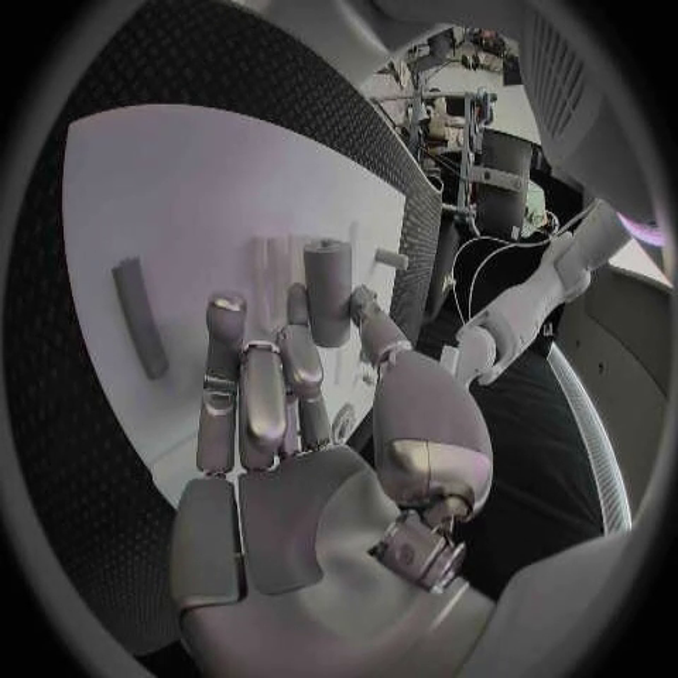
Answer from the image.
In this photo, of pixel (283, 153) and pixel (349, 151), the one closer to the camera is pixel (283, 153).
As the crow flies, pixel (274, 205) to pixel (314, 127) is 6.8 centimeters.
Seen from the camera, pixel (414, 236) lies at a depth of 37.8 centimeters.
